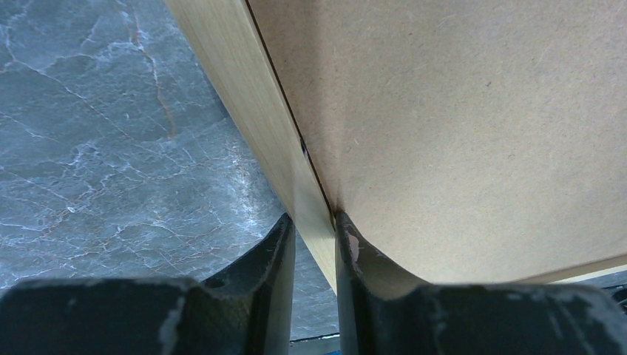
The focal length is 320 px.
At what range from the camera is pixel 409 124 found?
4.63 inches

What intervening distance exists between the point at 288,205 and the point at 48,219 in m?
0.099

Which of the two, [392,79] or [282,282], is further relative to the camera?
[392,79]

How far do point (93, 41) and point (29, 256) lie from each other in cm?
12.3

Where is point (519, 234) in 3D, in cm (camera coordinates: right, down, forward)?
(12.3, 3.4, 19.4)

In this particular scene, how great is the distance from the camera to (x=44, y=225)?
134mm

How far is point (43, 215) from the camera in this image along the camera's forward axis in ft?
0.423

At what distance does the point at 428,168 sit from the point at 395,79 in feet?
0.161

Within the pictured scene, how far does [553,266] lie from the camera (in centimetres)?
24.0

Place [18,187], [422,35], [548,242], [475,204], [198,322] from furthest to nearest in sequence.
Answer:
1. [548,242]
2. [475,204]
3. [18,187]
4. [422,35]
5. [198,322]

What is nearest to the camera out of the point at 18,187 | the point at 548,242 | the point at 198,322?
the point at 198,322

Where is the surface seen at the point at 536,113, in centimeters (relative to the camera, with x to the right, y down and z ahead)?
(8.4, -2.5, 12.2)

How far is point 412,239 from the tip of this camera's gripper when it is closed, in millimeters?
64

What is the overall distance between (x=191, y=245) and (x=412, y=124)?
12.1 centimetres

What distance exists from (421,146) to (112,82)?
0.108m

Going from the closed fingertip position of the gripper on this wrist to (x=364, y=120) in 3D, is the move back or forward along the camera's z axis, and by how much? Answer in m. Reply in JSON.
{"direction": "back", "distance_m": 0.036}

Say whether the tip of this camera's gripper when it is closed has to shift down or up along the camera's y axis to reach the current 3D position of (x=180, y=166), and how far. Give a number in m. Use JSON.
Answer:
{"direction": "up", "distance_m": 0.023}

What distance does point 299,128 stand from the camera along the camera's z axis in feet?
0.368

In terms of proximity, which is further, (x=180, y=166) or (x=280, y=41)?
(x=180, y=166)

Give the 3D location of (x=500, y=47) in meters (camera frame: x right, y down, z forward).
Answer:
(0.057, -0.041, 0.100)

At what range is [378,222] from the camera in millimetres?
162

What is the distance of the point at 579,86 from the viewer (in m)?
0.116

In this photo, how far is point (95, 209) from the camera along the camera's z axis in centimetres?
13.1

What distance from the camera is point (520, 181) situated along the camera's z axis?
15.3cm

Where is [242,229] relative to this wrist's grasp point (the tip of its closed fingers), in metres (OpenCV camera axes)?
(-0.036, 0.007, 0.008)

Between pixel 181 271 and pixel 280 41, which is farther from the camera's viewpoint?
pixel 181 271

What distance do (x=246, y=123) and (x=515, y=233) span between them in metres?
0.175
